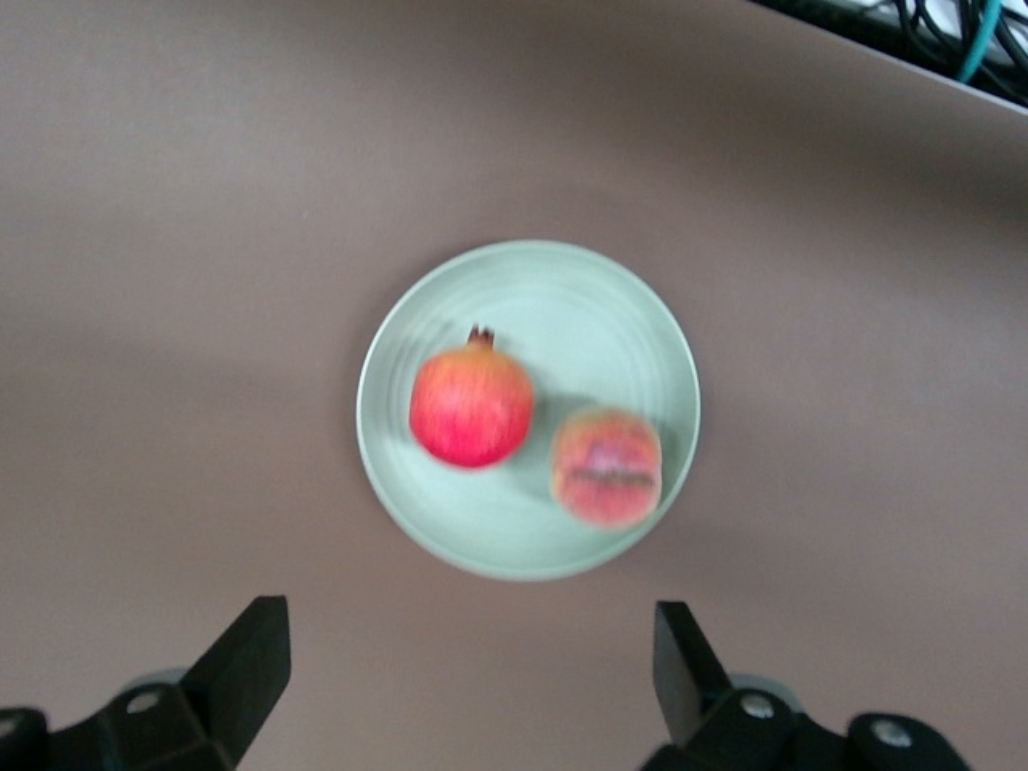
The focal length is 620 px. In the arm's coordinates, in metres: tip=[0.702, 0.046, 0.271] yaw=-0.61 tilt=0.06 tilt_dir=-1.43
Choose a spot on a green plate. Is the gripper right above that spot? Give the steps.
Green plate: pixel (598, 341)
Where the gripper would land: (481, 433)
Error right in the image ≈ 0.080 m
Error up in the image ≈ 0.048 m
Image right, in the arm's axes = (cos(yaw), sin(yaw)) = (cos(-0.61), sin(-0.61)) = (0.820, -0.573)
Image up, in the arm's axes = (-sin(yaw), cos(yaw)) = (0.573, 0.820)
Move = error right × image right + error up × image up = 0.080 × (0.820, -0.573) + 0.048 × (0.573, 0.820) = (0.093, -0.006) m
Goal = tip + move = (0.702, 0.046) + (0.093, -0.006) = (0.795, 0.040) m
Distance to move = √(0.093² + (-0.006)²) = 0.093 m
Lined up (within 0.02 m)? 0.093 ≥ 0.02, so no
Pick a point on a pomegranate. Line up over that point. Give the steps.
Pomegranate: pixel (473, 397)
Where the gripper would land: (481, 433)
Error right in the image ≈ -0.003 m
Error up in the image ≈ 0.022 m
Image right, in the arm's axes = (cos(yaw), sin(yaw)) = (cos(-0.61), sin(-0.61)) = (0.820, -0.573)
Image up, in the arm's axes = (-sin(yaw), cos(yaw)) = (0.573, 0.820)
Move = error right × image right + error up × image up = -0.003 × (0.820, -0.573) + 0.022 × (0.573, 0.820) = (0.010, 0.020) m
Goal = tip + move = (0.702, 0.046) + (0.010, 0.020) = (0.712, 0.066) m
Distance to move = √(0.010² + 0.020²) = 0.022 m
Lined up before moving (within 0.02 m)? 0.022 ≥ 0.02, so no
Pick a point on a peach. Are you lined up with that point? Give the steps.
Peach: pixel (604, 453)
Where the gripper would land: (481, 433)
Error right in the image ≈ 0.074 m
Error up in the image ≈ -0.014 m
Image right, in the arm's axes = (cos(yaw), sin(yaw)) = (cos(-0.61), sin(-0.61)) = (0.820, -0.573)
Image up, in the arm's axes = (-sin(yaw), cos(yaw)) = (0.573, 0.820)
Move = error right × image right + error up × image up = 0.074 × (0.820, -0.573) + (-0.014) × (0.573, 0.820) = (0.053, -0.054) m
Goal = tip + move = (0.702, 0.046) + (0.053, -0.054) = (0.755, -0.008) m
Distance to move = √(0.053² + (-0.054)²) = 0.076 m
Lined up (within 0.02 m)? 0.076 ≥ 0.02, so no
